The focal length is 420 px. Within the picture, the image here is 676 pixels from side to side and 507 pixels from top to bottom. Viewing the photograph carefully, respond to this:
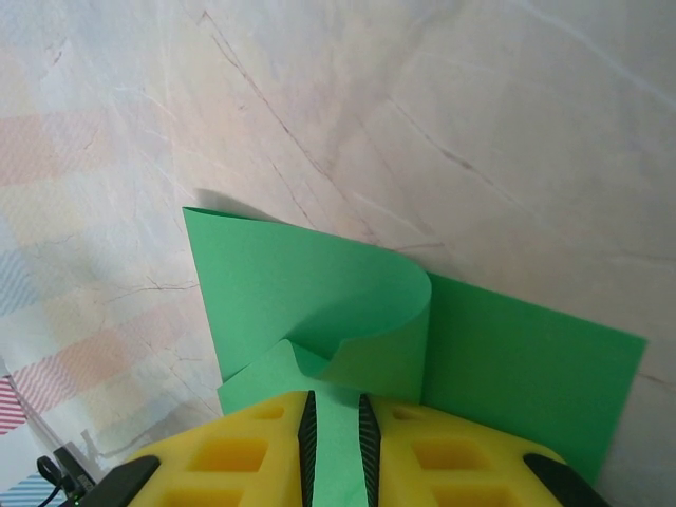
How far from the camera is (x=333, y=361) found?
93mm

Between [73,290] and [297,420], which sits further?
[73,290]

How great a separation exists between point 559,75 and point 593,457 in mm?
56

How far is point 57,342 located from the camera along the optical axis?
28.8 centimetres

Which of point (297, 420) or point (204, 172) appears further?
point (204, 172)

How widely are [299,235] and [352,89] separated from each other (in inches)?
1.24

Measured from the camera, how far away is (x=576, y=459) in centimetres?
6.5

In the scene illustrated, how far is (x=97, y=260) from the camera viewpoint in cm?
17.4

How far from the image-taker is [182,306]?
0.451ft

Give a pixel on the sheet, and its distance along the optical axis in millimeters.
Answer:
(528,359), 64 millimeters

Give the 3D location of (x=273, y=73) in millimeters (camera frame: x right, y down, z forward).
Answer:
(-11, -34, 77)

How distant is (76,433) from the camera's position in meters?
0.38

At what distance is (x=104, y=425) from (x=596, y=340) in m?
0.32

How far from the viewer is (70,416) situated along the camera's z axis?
36.3cm

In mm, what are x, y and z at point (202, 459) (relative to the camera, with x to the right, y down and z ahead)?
(-21, 32, 65)

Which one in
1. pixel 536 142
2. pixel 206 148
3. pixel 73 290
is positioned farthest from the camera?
pixel 73 290

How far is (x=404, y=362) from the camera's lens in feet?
0.26

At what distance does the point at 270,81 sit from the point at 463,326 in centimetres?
5.7
